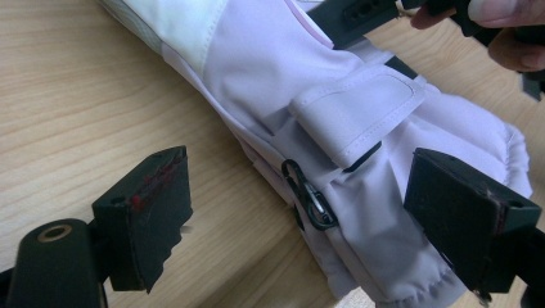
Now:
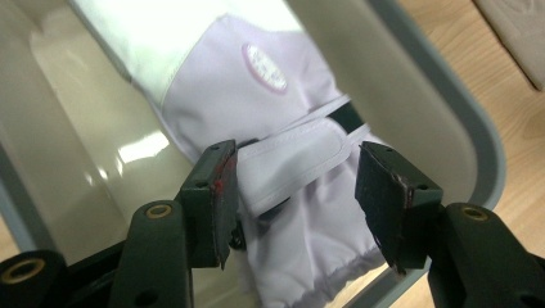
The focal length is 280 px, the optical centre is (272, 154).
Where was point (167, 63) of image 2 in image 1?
moved
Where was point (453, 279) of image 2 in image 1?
on the gripper
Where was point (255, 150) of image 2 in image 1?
moved
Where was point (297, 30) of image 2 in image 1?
out of view
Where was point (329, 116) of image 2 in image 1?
moved
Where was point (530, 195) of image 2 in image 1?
out of view
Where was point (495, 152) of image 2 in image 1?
out of view
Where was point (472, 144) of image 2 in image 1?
out of view
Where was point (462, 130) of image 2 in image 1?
out of view
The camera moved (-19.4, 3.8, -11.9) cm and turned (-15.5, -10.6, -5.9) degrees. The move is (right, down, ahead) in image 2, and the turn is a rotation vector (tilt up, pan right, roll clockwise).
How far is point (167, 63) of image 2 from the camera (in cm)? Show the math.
Match in image 1: it moved, so can't triangulate
Depth by eye: about 10.2 cm
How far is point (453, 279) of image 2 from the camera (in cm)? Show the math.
Match in image 1: it moves with the camera, so can't triangulate
Depth by eye: about 6.1 cm
